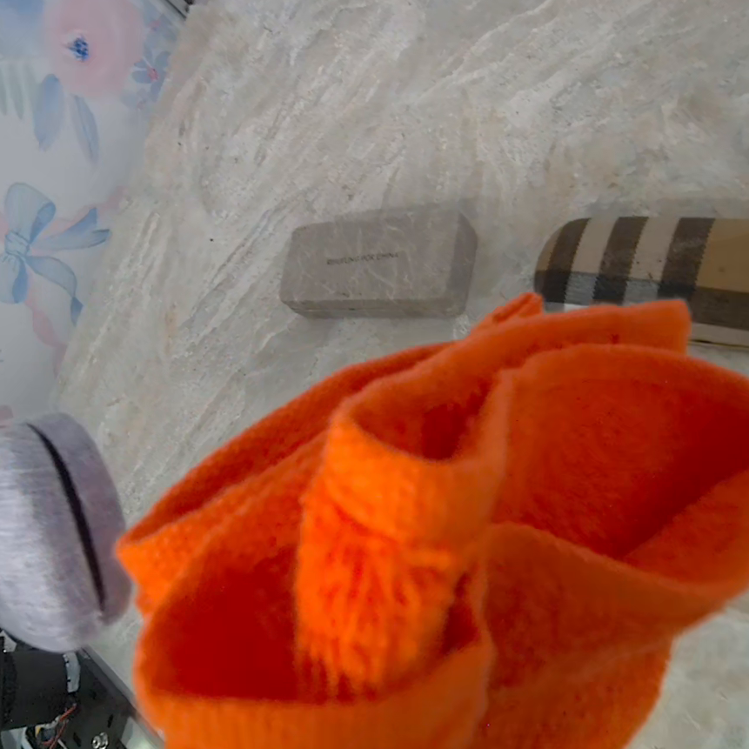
Tell me the width of the grey-brown box case at pixel (377,263) in the real world. Answer in mm. Return JSON. -> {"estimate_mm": 77}
What's the z-distance of the grey-brown box case at pixel (377,263) from the camera? Answer in mm. Return JSON. -> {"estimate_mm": 440}
Distance between the grey-brown box case at pixel (377,263) and the plaid eyeglass case at pixel (734,277) please
Answer in mm. Return JSON. -> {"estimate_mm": 231}
